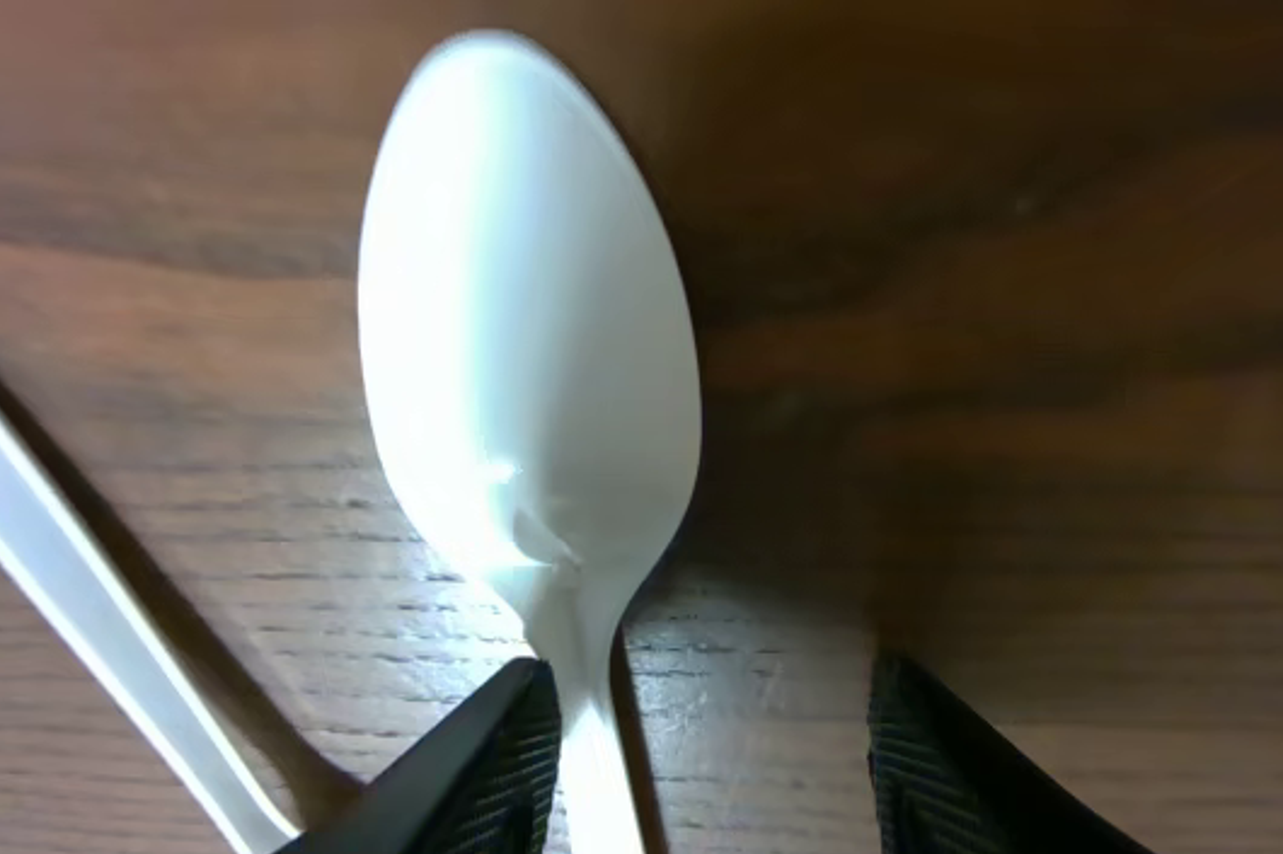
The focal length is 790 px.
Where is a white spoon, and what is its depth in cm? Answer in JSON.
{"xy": [521, 293], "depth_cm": 8.1}
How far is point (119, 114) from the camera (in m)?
0.083
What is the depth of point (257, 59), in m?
0.080
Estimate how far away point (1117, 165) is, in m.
0.077
